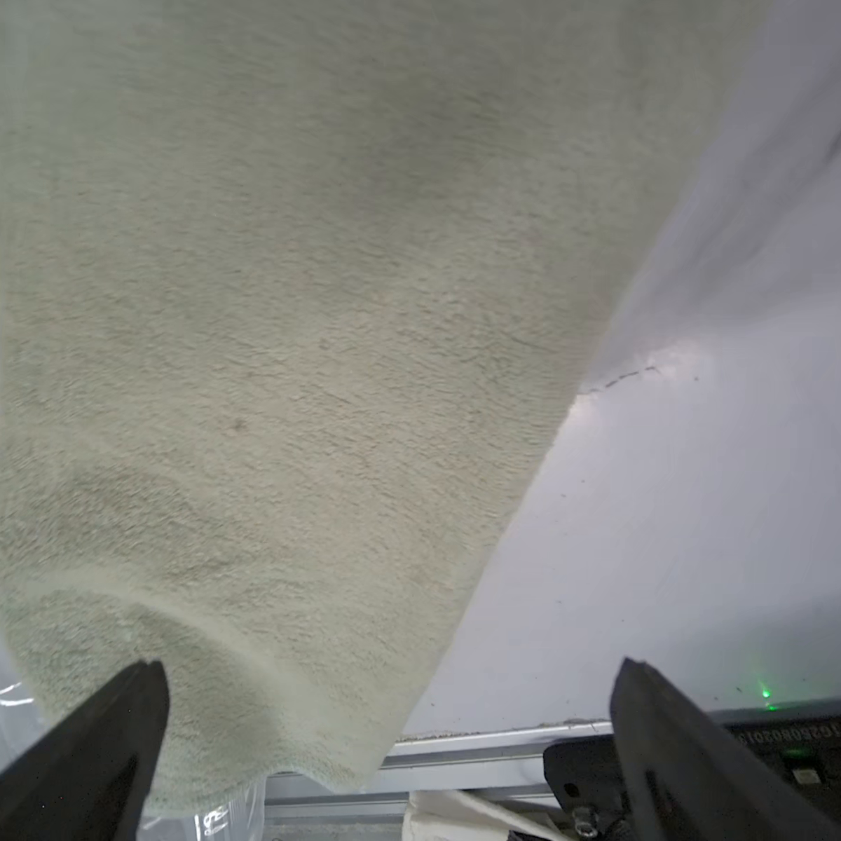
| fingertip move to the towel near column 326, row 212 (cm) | 2.1 left, then 7.7 up, then 8.9 forward |
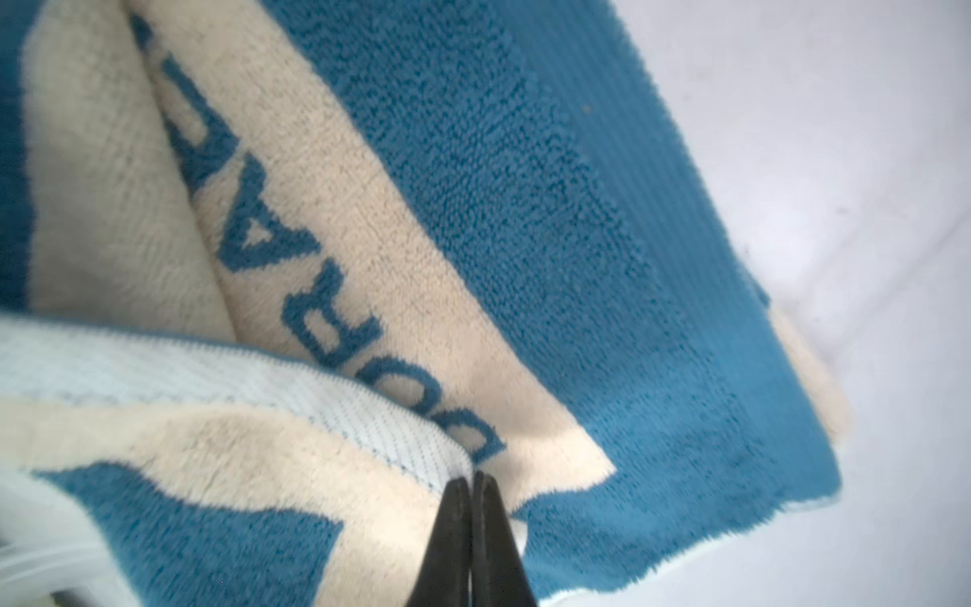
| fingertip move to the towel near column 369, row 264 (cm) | 2.8 left, then 5.7 up, then 2.1 forward |
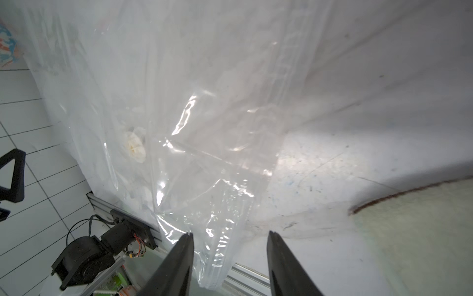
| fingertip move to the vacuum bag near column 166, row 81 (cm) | 8.0 left, then 6.6 up, then 14.8 forward |
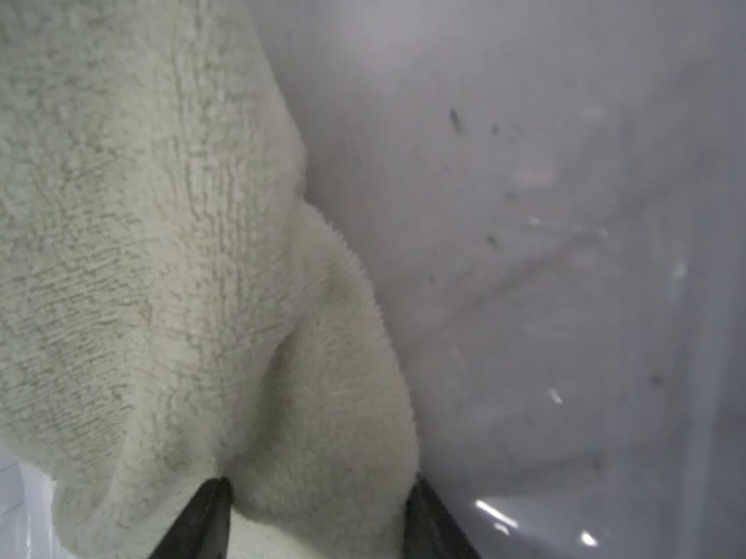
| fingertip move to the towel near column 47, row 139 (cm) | 4.7 left, then 7.9 up, then 0.5 forward |
